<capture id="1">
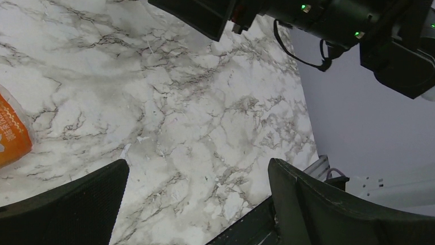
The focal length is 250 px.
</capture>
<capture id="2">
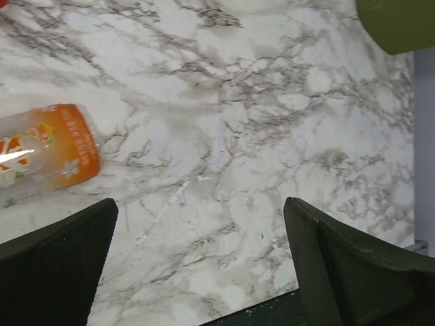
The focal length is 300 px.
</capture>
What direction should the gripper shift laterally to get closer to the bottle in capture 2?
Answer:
left
